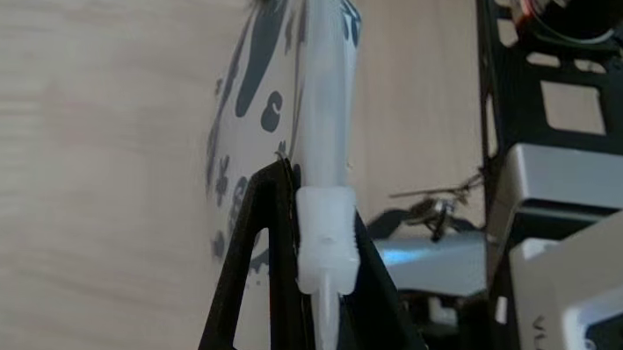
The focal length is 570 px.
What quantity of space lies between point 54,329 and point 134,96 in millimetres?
109

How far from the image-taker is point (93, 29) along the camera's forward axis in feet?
0.872

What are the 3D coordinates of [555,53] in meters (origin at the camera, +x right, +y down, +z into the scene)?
(0.223, -0.112, 0.564)

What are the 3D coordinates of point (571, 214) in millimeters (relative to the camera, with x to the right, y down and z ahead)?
(208, 33, 489)

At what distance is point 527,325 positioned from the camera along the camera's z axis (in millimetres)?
443

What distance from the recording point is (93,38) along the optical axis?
0.865 ft

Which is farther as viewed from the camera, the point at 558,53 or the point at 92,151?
the point at 558,53

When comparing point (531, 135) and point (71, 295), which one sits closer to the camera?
point (71, 295)

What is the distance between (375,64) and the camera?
1.297 m

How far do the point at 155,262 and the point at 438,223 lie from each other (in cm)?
43.9

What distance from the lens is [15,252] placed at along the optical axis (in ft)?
0.692

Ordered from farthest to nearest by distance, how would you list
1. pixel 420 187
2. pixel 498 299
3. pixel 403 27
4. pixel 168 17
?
1. pixel 403 27
2. pixel 420 187
3. pixel 498 299
4. pixel 168 17

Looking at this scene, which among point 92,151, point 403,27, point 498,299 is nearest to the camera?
point 92,151

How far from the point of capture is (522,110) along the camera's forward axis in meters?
0.531

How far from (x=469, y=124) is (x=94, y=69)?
1.137 m

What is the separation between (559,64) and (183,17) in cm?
40.8

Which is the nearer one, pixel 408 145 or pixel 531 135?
pixel 531 135

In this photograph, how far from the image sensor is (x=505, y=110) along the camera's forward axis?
0.529 m

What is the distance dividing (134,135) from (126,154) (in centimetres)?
1.0

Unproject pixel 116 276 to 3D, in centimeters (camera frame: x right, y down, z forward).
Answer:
(-7.7, 4.0, 21.7)

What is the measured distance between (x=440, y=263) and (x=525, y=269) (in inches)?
15.52

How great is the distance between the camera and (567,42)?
1.826ft

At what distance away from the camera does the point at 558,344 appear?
40.9cm
